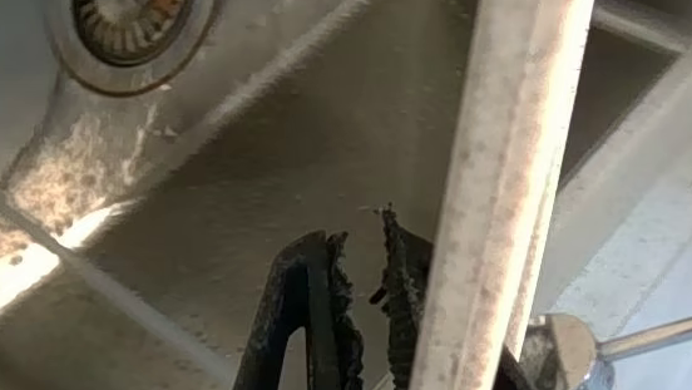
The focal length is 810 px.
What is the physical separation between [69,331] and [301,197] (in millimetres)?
156

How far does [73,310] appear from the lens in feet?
1.457

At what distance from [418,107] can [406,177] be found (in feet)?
0.185

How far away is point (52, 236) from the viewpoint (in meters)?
0.452

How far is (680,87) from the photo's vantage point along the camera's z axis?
1.727 feet

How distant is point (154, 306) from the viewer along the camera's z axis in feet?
1.458

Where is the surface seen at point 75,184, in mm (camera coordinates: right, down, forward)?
(-156, -6, 454)

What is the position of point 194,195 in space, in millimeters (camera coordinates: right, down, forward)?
(-94, 0, 490)

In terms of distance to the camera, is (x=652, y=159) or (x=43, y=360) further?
(x=652, y=159)

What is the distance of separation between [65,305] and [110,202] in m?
0.069

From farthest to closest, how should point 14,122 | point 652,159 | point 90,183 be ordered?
point 652,159 → point 90,183 → point 14,122

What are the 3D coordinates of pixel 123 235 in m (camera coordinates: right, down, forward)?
(-0.134, 0.024, 0.473)

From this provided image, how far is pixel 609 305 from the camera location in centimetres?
53.4

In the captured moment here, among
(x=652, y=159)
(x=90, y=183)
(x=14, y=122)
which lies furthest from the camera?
(x=652, y=159)

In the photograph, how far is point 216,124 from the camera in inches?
20.42

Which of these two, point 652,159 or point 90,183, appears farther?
point 652,159

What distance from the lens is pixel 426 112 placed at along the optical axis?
52.3cm

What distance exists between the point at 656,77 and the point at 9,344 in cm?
42.2

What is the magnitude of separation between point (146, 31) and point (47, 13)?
0.217 ft

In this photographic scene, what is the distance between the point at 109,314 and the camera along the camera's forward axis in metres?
0.443

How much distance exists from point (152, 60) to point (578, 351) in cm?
28.2

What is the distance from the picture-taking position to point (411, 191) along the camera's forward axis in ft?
1.595
